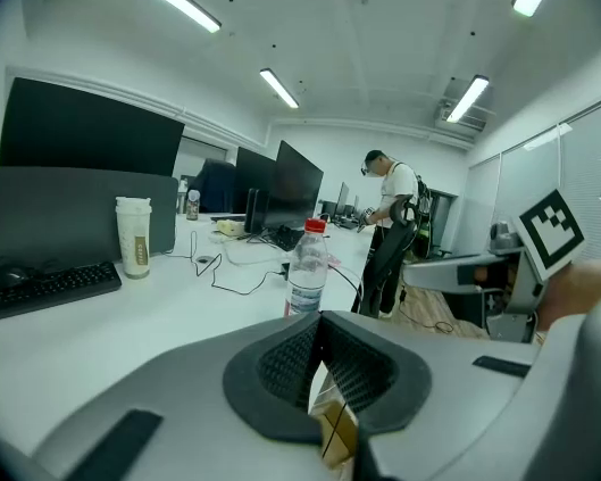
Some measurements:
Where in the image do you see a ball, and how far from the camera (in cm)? I don't see any ball in this image.
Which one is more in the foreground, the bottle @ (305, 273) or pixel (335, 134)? Closer: the bottle @ (305, 273)
